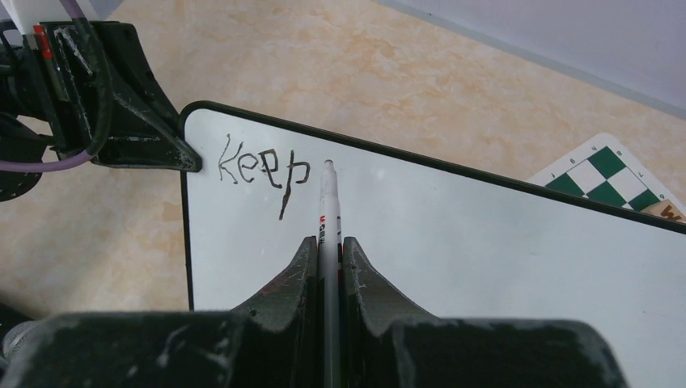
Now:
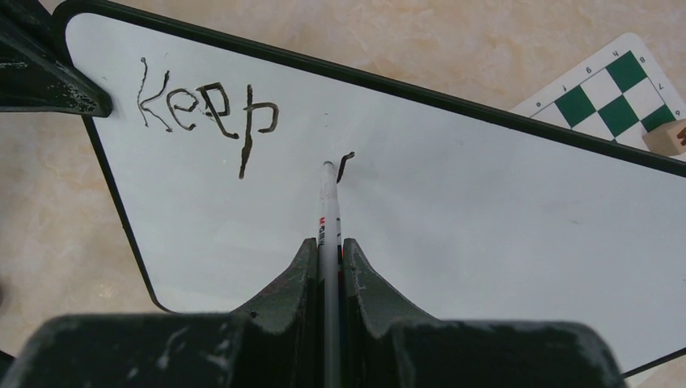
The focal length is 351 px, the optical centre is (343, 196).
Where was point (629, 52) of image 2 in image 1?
[606, 147]
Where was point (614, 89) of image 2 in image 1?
[598, 176]
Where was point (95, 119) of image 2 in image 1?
[188, 173]
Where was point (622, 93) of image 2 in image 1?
[606, 179]
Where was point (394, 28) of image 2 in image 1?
[405, 130]
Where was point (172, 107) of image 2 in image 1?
[240, 166]
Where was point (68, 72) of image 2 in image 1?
[181, 143]
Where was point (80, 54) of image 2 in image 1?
[190, 133]
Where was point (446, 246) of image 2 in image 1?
[436, 278]
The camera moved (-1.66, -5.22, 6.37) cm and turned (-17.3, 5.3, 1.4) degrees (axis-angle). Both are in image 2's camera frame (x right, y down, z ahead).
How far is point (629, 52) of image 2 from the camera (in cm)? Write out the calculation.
In image 1: (606, 147)
Lens distortion: small
With the camera's turn undone = (606, 147) rotated by (17.3, -5.3, -1.4) degrees = (577, 31)
Parallax in x = 577 - 629 = -52 px
Pixels from centre = 577 - 343 = 234 px
Depth = (focal length × move right - pixels from centre × move ahead) / parallax = (351 × (-1.66) - 234 × 6.37) / (-52) = (-582.66 - 1490.58) / (-52) = -2073.24 / (-52) = 39.9 cm
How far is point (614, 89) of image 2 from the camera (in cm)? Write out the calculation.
In image 1: (598, 176)
Lens distortion: small
With the camera's turn undone = (598, 176) rotated by (17.3, -5.3, -1.4) degrees = (564, 63)
Parallax in x = 564 - 614 = -50 px
Pixels from centre = 564 - 343 = 221 px
Depth = (focal length × move right - pixels from centre × move ahead) / parallax = (351 × (-1.66) - 221 × 6.37) / (-50) = (-582.66 - 1407.77) / (-50) = -1990.43 / (-50) = 39.8 cm
